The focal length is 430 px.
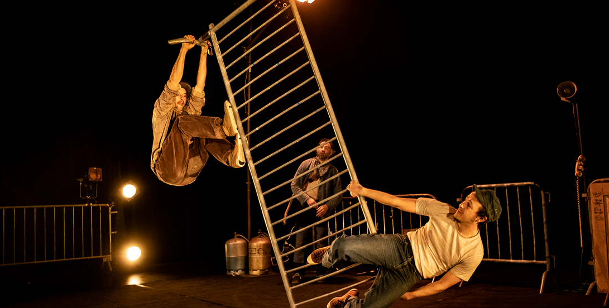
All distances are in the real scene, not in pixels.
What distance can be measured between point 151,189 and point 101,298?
2.54m

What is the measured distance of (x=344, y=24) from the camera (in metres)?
7.12

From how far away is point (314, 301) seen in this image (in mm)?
3758

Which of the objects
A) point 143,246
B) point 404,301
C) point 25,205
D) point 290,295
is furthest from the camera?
point 143,246

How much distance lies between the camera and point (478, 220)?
244 cm

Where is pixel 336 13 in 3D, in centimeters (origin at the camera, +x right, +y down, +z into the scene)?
(53, -230, 708)

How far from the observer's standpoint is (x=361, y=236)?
8.43ft

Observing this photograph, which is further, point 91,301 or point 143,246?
point 143,246

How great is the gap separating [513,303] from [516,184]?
4.16 ft

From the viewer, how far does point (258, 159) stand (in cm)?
728

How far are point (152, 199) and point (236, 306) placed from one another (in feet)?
11.0

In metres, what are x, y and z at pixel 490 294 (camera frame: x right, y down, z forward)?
(1.65, 1.25, 3.85)

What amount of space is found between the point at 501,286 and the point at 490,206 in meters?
2.21

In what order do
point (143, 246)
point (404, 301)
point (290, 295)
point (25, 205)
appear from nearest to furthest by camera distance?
point (290, 295) → point (404, 301) → point (25, 205) → point (143, 246)

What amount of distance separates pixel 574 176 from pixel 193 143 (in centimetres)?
436

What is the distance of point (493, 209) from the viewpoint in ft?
8.12

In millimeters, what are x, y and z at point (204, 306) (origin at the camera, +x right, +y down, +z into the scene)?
(-854, 1299, 3694)

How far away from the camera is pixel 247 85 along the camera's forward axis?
8.77 feet

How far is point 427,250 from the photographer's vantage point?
8.41ft

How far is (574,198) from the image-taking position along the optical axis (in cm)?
510

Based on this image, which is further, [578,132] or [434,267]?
[578,132]

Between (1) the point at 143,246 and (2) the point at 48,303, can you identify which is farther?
(1) the point at 143,246

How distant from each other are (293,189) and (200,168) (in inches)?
69.7
